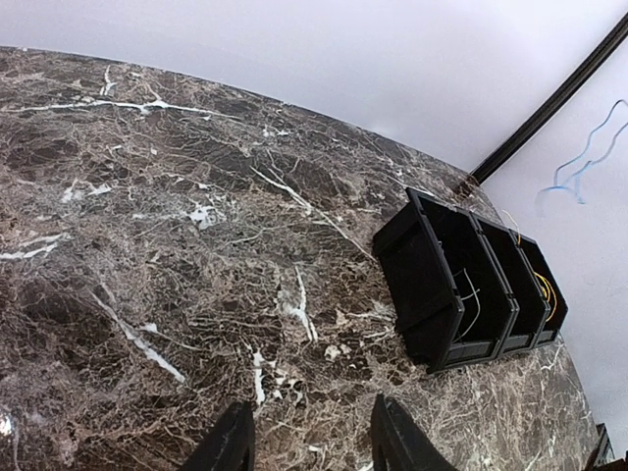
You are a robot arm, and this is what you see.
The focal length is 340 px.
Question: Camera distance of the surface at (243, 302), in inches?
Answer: 10.0

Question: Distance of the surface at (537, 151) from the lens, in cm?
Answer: 70.4

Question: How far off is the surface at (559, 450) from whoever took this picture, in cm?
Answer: 33.7

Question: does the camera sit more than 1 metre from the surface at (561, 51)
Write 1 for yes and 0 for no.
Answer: 0

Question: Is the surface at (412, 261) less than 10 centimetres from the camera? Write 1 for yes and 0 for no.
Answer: 0

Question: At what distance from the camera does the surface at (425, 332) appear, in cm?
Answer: 28.8

